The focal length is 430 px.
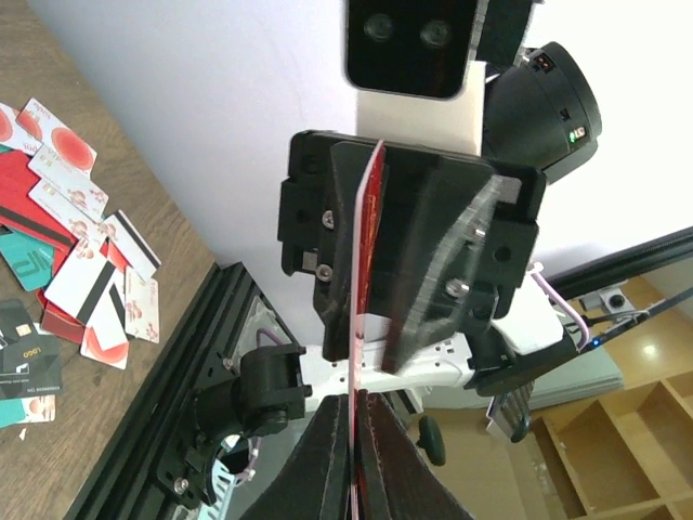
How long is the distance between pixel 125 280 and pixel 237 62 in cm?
34.2

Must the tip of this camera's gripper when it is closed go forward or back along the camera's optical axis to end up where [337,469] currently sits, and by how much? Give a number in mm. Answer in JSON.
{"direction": "back", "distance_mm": 32}

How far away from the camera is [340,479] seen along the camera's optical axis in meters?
0.061

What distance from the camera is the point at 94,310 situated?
1.414 ft

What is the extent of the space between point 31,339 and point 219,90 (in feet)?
1.377

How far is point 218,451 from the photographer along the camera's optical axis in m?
0.513

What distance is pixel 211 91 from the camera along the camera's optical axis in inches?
24.48

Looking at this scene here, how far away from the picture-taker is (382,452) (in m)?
0.064

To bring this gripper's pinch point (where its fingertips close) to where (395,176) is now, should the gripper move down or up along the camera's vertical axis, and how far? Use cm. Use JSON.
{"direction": "up", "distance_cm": 6.5}

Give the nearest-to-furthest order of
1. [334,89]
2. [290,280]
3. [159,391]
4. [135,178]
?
1. [159,391]
2. [135,178]
3. [334,89]
4. [290,280]

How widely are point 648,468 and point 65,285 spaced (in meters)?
3.111

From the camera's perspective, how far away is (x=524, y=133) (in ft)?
0.689

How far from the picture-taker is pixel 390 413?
0.257ft

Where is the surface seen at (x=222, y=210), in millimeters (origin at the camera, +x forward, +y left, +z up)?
(716, 217, 90)

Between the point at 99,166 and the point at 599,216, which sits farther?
the point at 599,216

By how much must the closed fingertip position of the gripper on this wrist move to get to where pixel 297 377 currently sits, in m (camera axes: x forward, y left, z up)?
(0.365, 0.059, -0.089)

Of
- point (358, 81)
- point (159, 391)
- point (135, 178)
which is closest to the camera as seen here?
point (358, 81)

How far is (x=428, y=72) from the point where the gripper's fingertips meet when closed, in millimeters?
107

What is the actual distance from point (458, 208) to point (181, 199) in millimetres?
668

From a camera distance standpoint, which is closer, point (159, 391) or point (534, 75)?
point (534, 75)

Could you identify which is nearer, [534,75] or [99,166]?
[534,75]

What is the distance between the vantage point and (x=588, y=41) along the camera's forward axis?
564 mm

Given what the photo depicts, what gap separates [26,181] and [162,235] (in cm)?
18.8

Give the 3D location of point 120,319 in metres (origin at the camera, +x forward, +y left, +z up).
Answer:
(0.460, 0.252, -0.060)

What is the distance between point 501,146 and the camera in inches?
8.43

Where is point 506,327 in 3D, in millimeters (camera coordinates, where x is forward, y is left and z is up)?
(418, -153, -63)

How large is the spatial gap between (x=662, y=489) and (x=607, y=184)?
256.3cm
